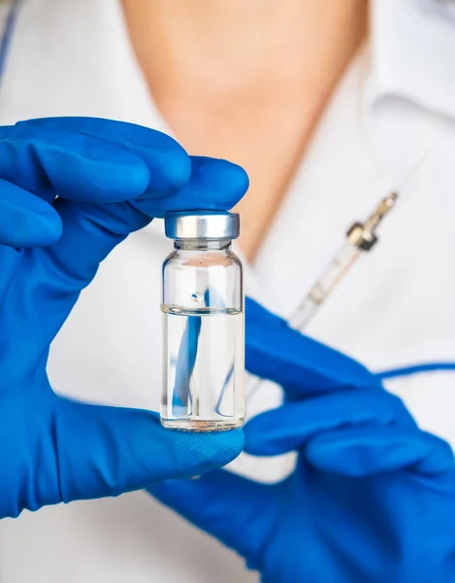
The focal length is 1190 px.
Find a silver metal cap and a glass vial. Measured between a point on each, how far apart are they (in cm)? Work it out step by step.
Silver metal cap: pixel (202, 224), depth ≈ 29.6 cm
Glass vial: pixel (202, 324), depth ≈ 33.5 cm
Offset across the image ≈ 2.6 cm
Depth offset = 33.5 − 29.6 = 3.9 cm
Distance = √(offset across the image² + depth offset²) = √(2.6² + 3.9²) = 4.7 cm
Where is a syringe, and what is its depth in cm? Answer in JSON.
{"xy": [336, 270], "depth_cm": 39.7}
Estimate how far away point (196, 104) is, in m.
0.454
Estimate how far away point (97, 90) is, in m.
0.421
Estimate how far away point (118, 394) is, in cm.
41.3
